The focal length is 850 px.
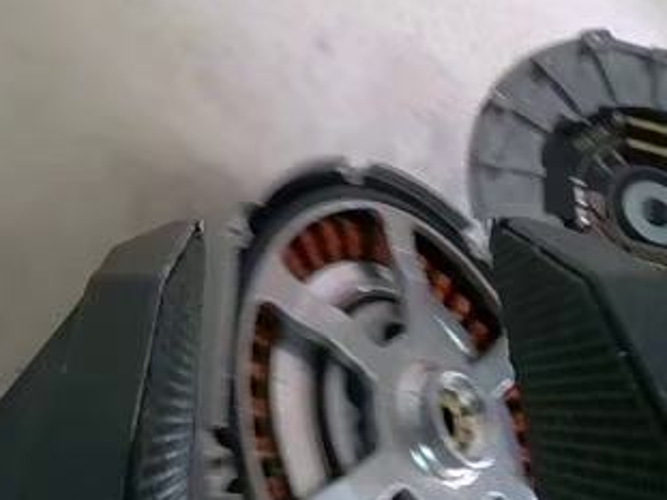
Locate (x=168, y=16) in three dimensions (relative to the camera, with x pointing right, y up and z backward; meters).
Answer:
(-0.034, 0.049, -0.171)

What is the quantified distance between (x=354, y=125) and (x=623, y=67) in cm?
6.1

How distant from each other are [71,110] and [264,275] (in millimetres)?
45

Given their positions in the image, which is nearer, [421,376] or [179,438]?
[179,438]

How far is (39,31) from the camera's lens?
5.60 inches

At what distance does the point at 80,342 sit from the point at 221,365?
0.153ft

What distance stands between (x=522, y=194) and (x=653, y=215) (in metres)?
0.028

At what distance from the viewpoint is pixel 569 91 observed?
19.2cm

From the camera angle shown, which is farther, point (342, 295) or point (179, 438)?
point (342, 295)

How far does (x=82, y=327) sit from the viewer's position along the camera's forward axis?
0.244 ft

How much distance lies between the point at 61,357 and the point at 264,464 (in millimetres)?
49

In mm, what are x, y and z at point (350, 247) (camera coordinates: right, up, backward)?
(3, 1, -149)

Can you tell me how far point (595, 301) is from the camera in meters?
0.079

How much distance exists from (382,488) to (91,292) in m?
0.065

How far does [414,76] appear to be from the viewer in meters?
0.238

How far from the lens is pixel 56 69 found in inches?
5.56

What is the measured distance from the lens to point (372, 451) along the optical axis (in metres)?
0.130

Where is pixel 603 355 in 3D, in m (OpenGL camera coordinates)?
(0.023, -0.009, -0.076)

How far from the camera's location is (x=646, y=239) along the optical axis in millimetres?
188

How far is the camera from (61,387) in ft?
0.226
